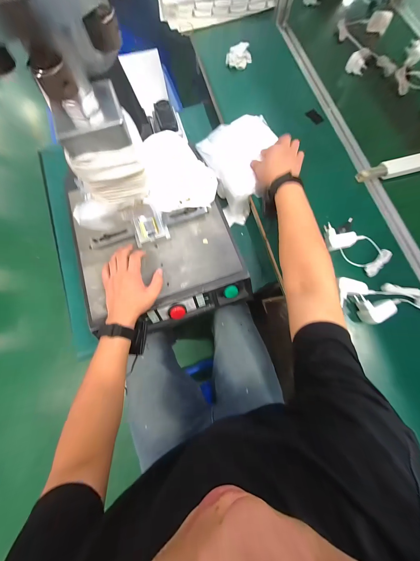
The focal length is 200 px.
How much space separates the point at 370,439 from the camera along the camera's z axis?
184 millimetres

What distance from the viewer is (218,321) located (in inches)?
25.38

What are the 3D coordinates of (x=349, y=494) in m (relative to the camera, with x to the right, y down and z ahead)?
(0.116, 0.177, 0.165)

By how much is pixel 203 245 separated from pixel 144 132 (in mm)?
360

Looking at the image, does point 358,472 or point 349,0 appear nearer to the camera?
point 358,472

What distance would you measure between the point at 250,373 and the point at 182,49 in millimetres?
1807

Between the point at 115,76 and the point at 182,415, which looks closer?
the point at 115,76

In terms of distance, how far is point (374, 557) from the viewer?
141 millimetres

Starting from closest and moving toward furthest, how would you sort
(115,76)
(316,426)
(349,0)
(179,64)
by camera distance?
(316,426)
(115,76)
(349,0)
(179,64)

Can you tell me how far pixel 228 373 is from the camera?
1.867 feet

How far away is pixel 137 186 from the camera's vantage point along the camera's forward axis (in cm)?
30.4

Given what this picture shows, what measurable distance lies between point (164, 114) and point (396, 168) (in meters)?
0.625

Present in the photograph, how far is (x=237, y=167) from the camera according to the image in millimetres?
556

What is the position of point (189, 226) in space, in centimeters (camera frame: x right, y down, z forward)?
(-5.0, -13.4, 49.4)

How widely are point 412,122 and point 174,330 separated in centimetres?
127.0

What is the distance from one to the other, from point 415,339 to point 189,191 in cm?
61.5

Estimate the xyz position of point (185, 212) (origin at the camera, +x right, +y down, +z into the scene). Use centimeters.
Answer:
(-6.0, -16.3, 48.0)

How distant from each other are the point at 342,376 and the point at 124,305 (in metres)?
0.374

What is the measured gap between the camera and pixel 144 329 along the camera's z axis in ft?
1.452

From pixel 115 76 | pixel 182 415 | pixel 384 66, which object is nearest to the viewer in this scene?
pixel 115 76

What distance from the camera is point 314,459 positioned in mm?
189

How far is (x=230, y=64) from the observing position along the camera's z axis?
2.031 feet
